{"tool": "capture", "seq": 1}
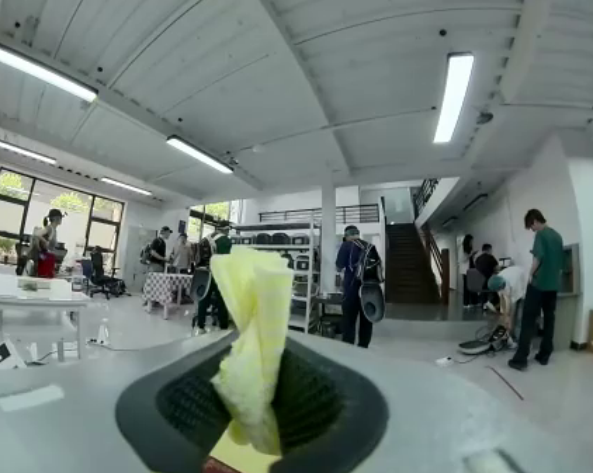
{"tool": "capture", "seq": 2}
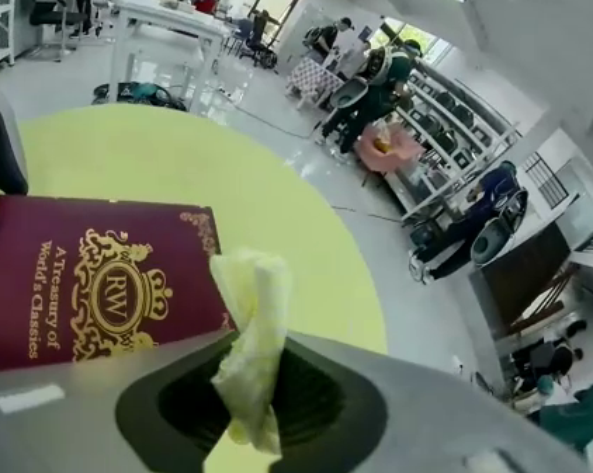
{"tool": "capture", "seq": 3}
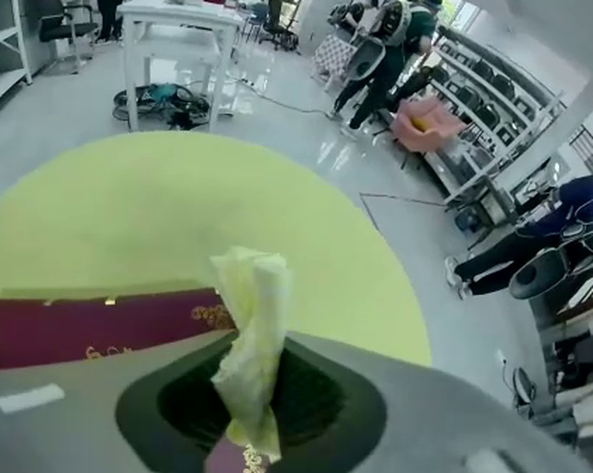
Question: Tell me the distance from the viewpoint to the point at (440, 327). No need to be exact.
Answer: roughly 1.4m

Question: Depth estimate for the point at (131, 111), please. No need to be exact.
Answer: roughly 0.9m

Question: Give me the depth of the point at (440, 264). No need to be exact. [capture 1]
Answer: roughly 4.6m

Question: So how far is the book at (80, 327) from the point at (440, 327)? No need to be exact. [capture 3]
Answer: roughly 1.9m

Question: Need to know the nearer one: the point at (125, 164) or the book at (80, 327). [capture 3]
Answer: the book at (80, 327)

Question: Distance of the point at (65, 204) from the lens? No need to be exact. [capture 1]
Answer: roughly 3.1m

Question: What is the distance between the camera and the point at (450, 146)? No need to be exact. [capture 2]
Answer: roughly 2.4m

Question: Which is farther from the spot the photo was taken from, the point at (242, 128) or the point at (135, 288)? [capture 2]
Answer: the point at (242, 128)

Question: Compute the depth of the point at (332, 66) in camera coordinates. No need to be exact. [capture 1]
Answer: roughly 1.6m

